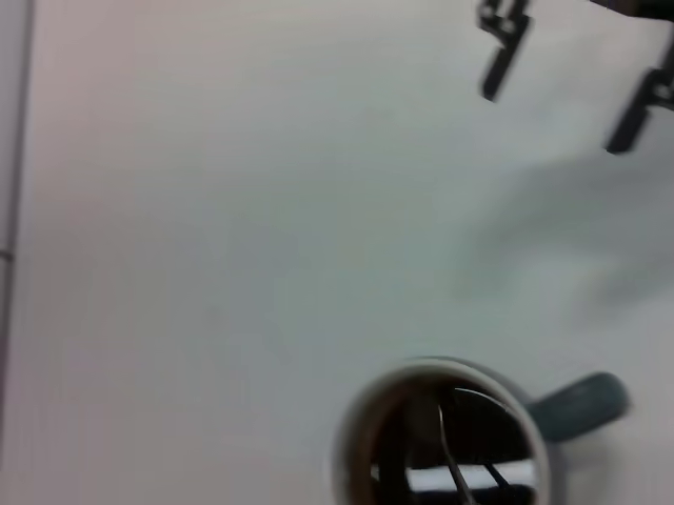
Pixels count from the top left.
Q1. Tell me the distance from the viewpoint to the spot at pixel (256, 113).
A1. About 401 millimeters from the camera.

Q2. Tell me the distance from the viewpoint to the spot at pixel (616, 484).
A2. About 284 millimeters from the camera.

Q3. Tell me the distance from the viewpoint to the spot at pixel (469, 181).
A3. About 345 millimeters from the camera.

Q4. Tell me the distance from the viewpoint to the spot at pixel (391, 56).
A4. About 382 millimeters from the camera.

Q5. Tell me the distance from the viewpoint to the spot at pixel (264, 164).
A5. About 388 millimeters from the camera.

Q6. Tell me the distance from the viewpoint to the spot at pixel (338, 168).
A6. About 371 millimeters from the camera.

